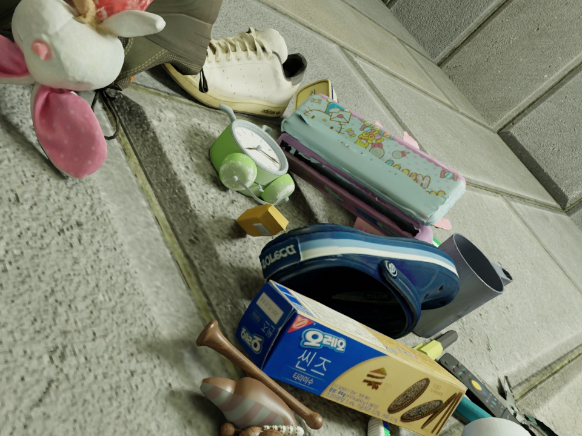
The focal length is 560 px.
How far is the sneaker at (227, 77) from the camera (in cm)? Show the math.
Edge pixels: (163, 65), (297, 90)
Physical size across the view: about 17.0 cm
Size in pixels = sqrt((297 - 163)^2 + (90 - 65)^2) = 136 px
Depth = focal length * physical size / size in pixels = 560 * 17.0 / 136 = 70.0 cm
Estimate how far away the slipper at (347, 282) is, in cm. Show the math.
Edge pixels: (285, 232), (444, 306)
Physical size across the view: about 16.5 cm
Size in pixels = sqrt((444 - 285)^2 + (306 - 232)^2) = 175 px
Depth = focal length * physical size / size in pixels = 560 * 16.5 / 175 = 52.8 cm
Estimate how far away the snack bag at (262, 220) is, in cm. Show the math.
Edge pixels: (236, 220), (288, 220)
Physical size across the view: about 4.7 cm
Size in pixels = 288 - 236 = 52 px
Depth = focal length * physical size / size in pixels = 560 * 4.7 / 52 = 50.6 cm
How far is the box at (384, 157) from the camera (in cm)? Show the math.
Edge pixels: (295, 107), (443, 217)
Physical size across the view: about 21.0 cm
Size in pixels = sqrt((443 - 295)^2 + (217 - 107)^2) = 184 px
Depth = focal length * physical size / size in pixels = 560 * 21.0 / 184 = 63.9 cm
